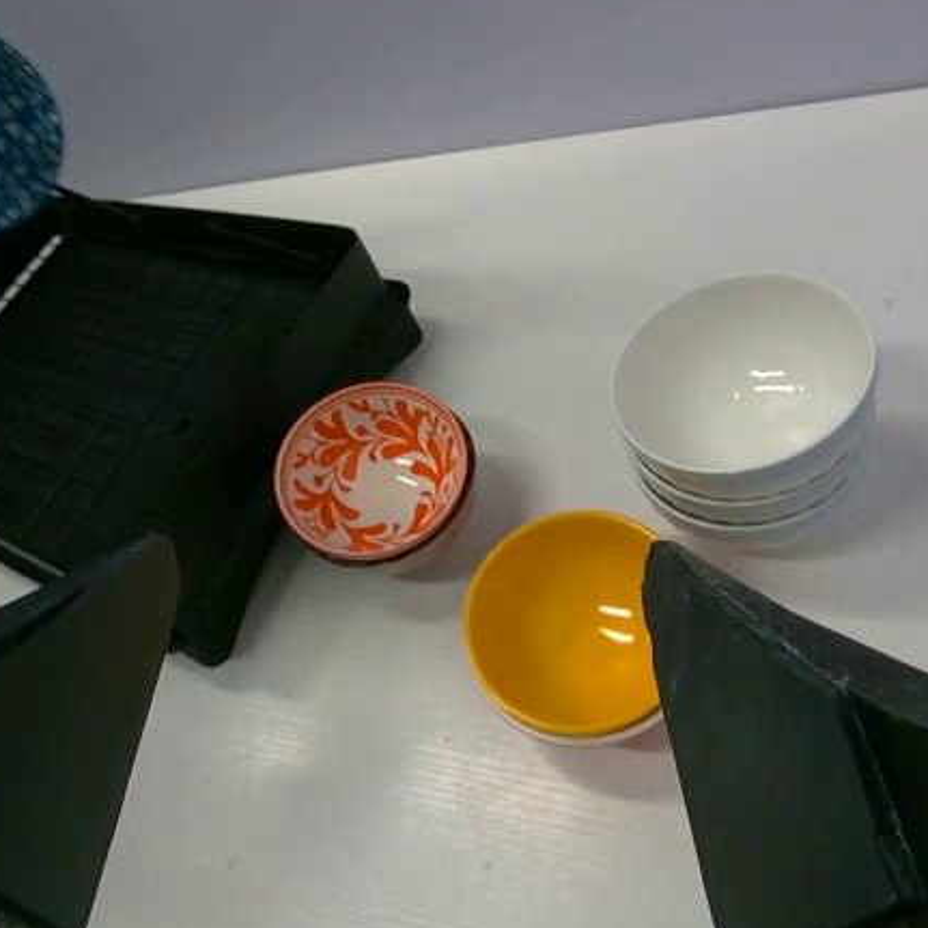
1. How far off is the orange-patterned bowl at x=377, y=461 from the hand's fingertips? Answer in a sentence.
The orange-patterned bowl at x=377, y=461 is 388 millimetres away.
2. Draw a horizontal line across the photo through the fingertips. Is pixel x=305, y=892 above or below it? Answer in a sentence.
In the photo, pixel x=305, y=892 is below the fingertips.
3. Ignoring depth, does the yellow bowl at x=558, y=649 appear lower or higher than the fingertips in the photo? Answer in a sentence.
The yellow bowl at x=558, y=649 is lower in the photo.
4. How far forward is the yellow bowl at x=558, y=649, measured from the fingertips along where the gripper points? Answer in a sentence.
That'd be 119 millimetres.
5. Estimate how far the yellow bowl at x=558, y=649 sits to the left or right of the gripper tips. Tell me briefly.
Something like 68 millimetres to the right.
